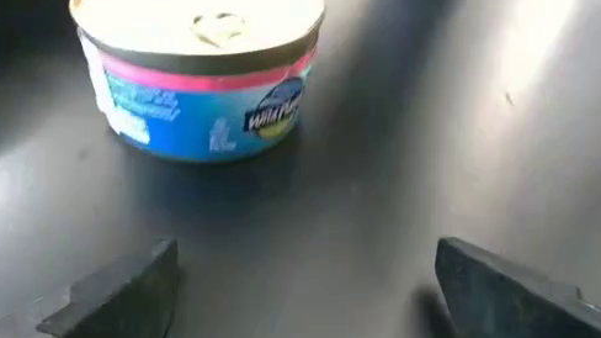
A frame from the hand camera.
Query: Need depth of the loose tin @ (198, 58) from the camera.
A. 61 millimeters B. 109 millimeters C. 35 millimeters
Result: B
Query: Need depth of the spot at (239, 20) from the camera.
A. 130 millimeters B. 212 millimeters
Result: A
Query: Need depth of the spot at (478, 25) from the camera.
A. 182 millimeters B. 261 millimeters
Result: B
